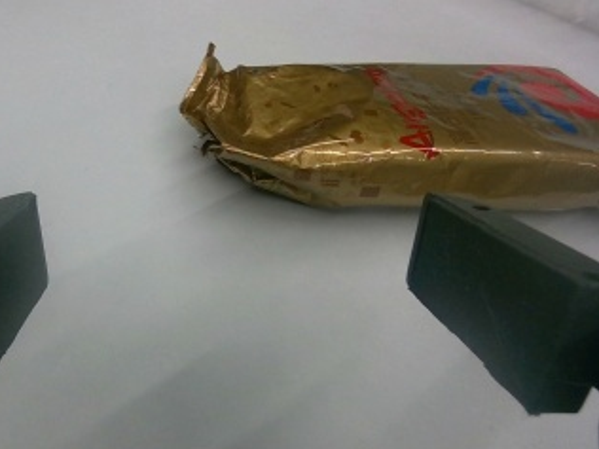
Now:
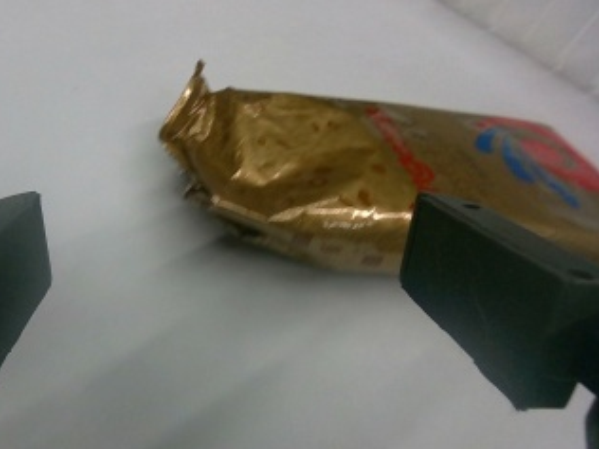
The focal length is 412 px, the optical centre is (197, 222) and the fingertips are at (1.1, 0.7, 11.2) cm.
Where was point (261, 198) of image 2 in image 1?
[266, 146]
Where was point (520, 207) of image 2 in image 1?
[511, 135]
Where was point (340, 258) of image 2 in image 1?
[340, 191]
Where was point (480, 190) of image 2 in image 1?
[470, 124]
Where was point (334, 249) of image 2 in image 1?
[333, 182]
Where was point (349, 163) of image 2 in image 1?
[345, 112]
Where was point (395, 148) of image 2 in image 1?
[389, 97]
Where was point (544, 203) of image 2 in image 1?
[538, 131]
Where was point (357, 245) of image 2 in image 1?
[353, 177]
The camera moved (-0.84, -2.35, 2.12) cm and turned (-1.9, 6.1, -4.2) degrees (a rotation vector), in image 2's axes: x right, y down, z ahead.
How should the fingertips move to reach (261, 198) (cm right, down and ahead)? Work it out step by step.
In image 1: (266, 146)
Lens distortion: small
With the camera's turn undone = (266, 146) rotated by (1.9, -6.1, 4.2) degrees = (228, 136)
Parallax in y = 136 - 198 = -62 px
Pixels from centre = 136 - 222 = -86 px
Depth = (focal length * move down - pixels from centre * move ahead) / parallax = (412 * (-2.35) - (-86) * 2.12) / (-62) = (-968.2 - (-182.32)) / (-62) = -785.88 / (-62) = 12.7 cm
Right of the camera = (x - centre x) * depth / focal length = (261 - 197) * 12.7 / 412 = 2.0 cm
Down from the camera = (y - centre y) * depth / focal length = (198 - 222) * 12.7 / 412 = -0.7 cm
From the fingertips = (right, down, depth) - fingertips = (2.0, -0.7, 12.7) - (1.1, 0.7, 11.2) = (0.9, -1.4, 1.5) cm
Is that point where the fingertips would close? no
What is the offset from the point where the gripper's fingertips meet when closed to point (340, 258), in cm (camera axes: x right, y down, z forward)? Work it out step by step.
In image 1: (340, 191)
Lens distortion: small
With the camera's turn undone = (340, 191) rotated by (1.9, -6.1, 4.2) degrees = (295, 187)
Parallax in y = 187 - 258 = -71 px
Pixels from centre = 187 - 222 = -35 px
Depth = (focal length * move down - pixels from centre * move ahead) / parallax = (412 * (-2.35) - (-35) * 2.12) / (-71) = (-968.2 - (-74.2)) / (-71) = -894 / (-71) = 12.6 cm
Right of the camera = (x - centre x) * depth / focal length = (340 - 197) * 12.6 / 412 = 4.4 cm
Down from the camera = (y - centre y) * depth / focal length = (258 - 222) * 12.6 / 412 = 1.1 cm
From the fingertips = (right, down, depth) - fingertips = (4.4, 1.1, 12.6) - (1.1, 0.7, 11.2) = (3.3, 0.4, 1.4) cm
Is that point where the fingertips would close? maybe
